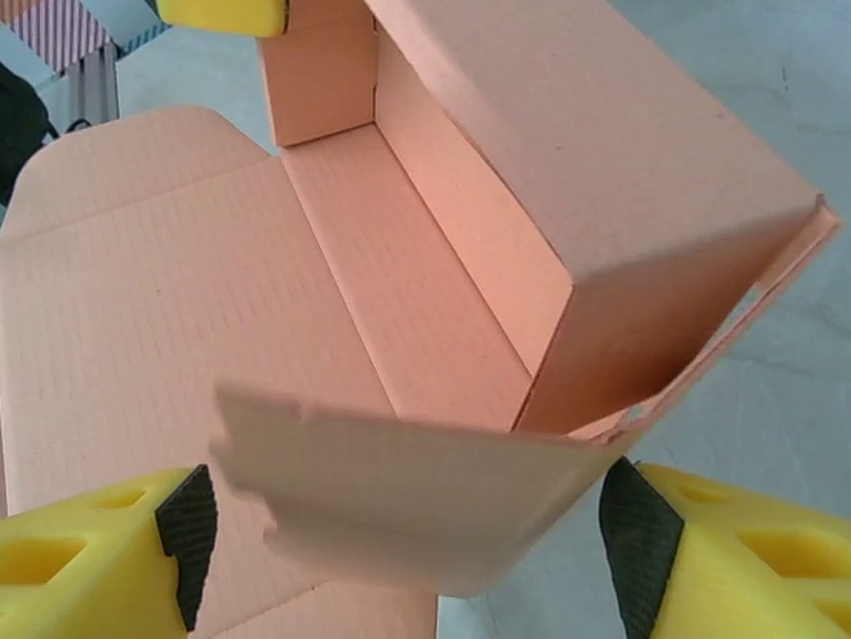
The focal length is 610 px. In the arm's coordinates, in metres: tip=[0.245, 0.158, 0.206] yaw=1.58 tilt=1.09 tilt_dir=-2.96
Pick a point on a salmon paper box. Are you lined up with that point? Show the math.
Salmon paper box: at (496, 247)
Spot straight below the gripper: (565, 613)
Offset right in the image ≈ 0.012 m (measured parallel to the ground, though from here the point appears left of the landing spot)
Offset up in the image ≈ 0.076 m
Image right, in the arm's axes = (cos(yaw), sin(yaw)) = (cos(1.58), sin(1.58)) = (-0.009, 1.000)
Image up, in the arm's axes = (-sin(yaw), cos(yaw)) = (-1.000, -0.009)
Move = offset right · image right + offset up · image up = 0.012 · (-0.009, 1.000) + 0.076 · (-1.000, -0.009) = (-0.076, 0.011) m
New position = tip + move = (0.245, 0.158) + (-0.076, 0.011) = (0.169, 0.169) m
Distance to move = √((-0.076)² + 0.011²) = 0.077 m
Lined up (within 0.02 m)? 0.077 ≥ 0.02, so no
